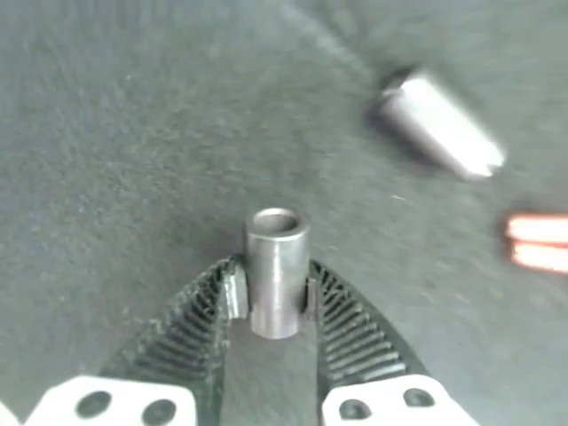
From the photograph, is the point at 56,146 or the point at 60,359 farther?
the point at 60,359

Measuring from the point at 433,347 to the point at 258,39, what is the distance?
0.463 ft

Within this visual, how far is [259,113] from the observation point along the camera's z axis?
0.465ft

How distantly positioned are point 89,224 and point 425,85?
0.133m

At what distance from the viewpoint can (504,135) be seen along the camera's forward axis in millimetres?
141

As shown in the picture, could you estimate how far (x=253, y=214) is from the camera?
0.408 ft

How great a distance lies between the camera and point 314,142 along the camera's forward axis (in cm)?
14.5

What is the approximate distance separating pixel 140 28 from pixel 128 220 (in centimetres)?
7.0

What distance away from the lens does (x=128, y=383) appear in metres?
0.077

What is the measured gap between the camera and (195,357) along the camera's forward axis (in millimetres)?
88

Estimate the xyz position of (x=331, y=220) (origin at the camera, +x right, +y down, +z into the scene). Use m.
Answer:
(0.019, 0.005, 0.154)

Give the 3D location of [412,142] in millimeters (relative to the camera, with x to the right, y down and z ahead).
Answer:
(47, -23, 143)

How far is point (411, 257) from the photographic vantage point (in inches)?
6.24

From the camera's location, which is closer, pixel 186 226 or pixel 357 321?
pixel 357 321

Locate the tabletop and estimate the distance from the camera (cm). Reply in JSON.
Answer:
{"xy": [134, 132], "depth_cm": 14.6}

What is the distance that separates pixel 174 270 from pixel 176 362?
81mm

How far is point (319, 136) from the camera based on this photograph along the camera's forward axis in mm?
144

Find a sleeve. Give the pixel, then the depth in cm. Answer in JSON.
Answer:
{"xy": [276, 253], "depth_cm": 11.5}

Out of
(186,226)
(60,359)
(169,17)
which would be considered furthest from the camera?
(60,359)
